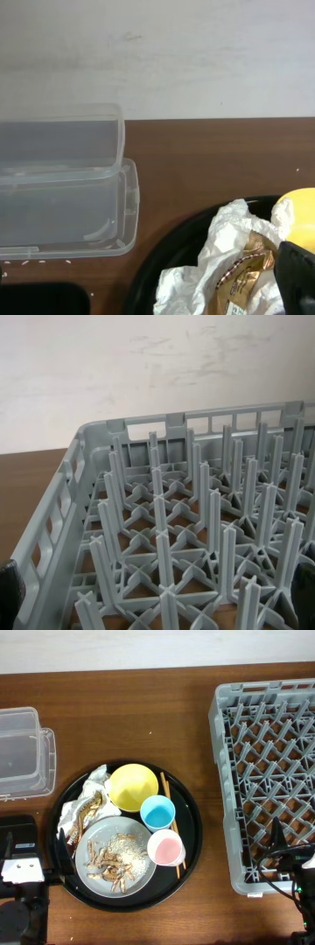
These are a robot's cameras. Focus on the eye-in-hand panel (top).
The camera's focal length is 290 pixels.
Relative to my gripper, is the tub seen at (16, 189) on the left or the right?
left

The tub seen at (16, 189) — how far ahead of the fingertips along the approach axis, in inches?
5.9

